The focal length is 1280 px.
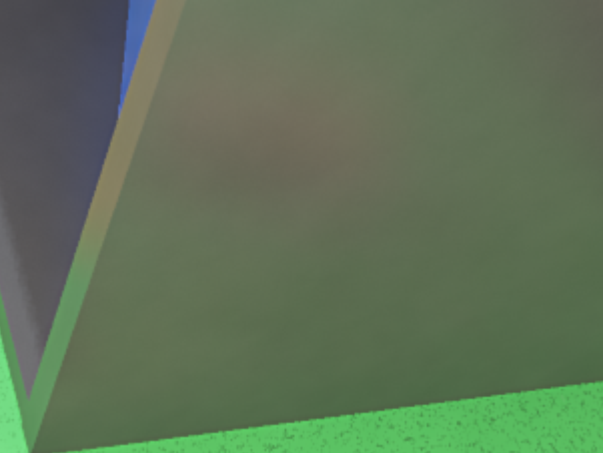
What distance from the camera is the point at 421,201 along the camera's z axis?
370 millimetres

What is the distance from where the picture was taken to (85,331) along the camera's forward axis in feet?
1.20

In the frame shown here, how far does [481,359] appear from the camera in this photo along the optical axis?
1.537 ft

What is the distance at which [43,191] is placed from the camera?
472mm

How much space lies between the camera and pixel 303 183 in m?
0.34

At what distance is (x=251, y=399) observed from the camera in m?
0.43

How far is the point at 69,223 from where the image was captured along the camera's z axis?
46.6 centimetres

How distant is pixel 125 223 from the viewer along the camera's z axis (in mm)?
329

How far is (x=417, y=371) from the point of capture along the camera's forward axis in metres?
0.46
